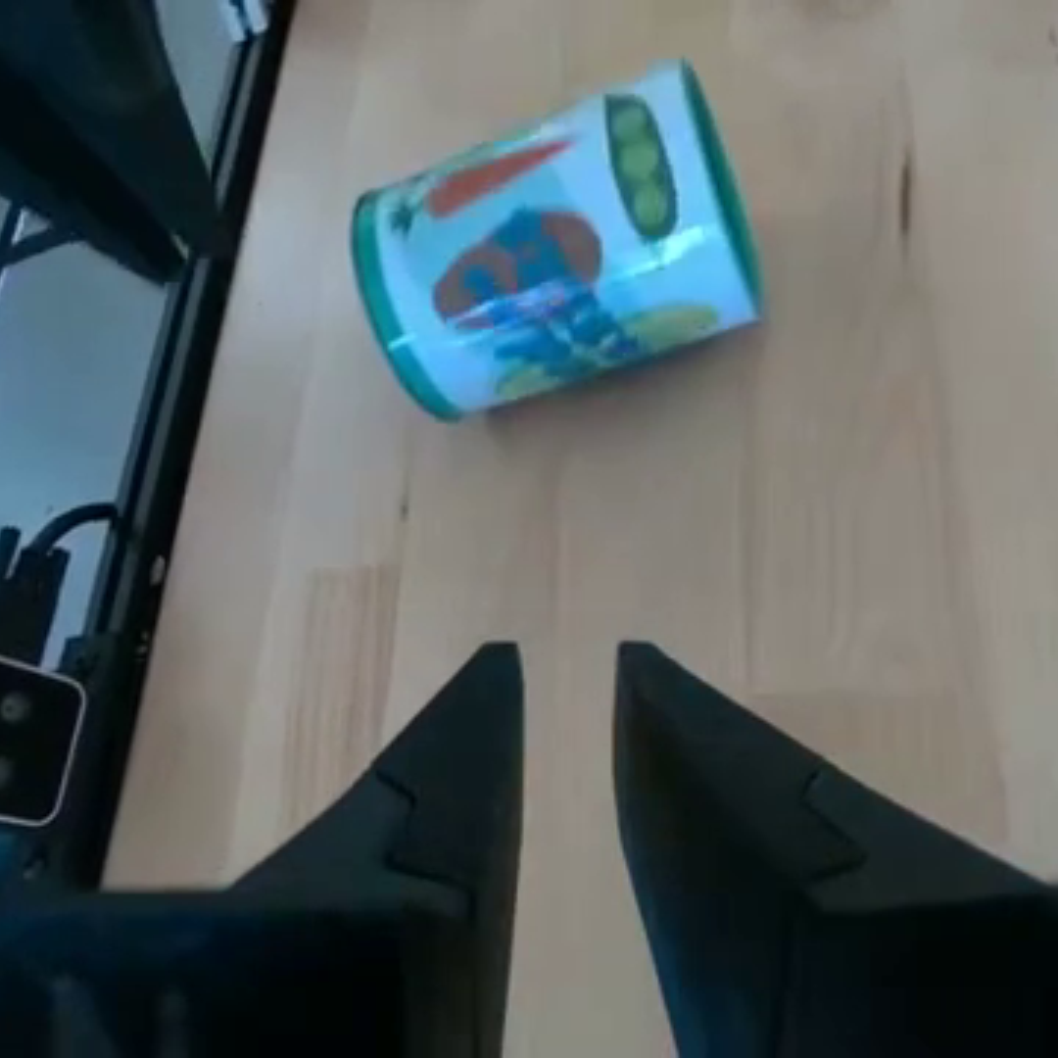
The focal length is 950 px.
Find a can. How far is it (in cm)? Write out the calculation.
Position in the image: (548, 254)
Edges: (510, 136), (595, 370)
Apparent size = sqrt((595 - 510)^2 + (370 - 136)^2) = 249 px
Actual size: about 5.6 cm
Distance from the camera = focal length * actual size / apparent size = 950 * 5.6 / 249 = 21.4 cm
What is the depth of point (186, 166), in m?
0.216
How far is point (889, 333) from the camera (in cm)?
22.1
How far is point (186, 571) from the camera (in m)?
0.307
